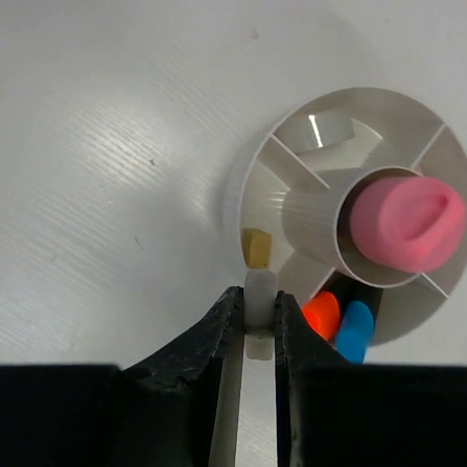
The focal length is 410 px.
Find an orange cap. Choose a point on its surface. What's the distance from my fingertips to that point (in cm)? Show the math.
Where the fingertips would meet: at (260, 300), depth: about 14.9 cm
Orange cap: at (322, 312), depth: about 21.4 cm
Forward = object depth - fingertip depth = 21.4 - 14.9 = 6.5 cm
Right of the fingertips: about 3.0 cm
Down from the fingertips: about 1.4 cm
Distance = sqrt(forward^2 + right^2 + down^2) = sqrt(6.5^2 + 3.0^2 + 1.4^2) = 7.3 cm
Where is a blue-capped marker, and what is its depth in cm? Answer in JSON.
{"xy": [354, 334], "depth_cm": 21.4}
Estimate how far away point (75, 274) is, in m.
0.281
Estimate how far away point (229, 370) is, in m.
0.101
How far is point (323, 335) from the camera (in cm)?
21.3
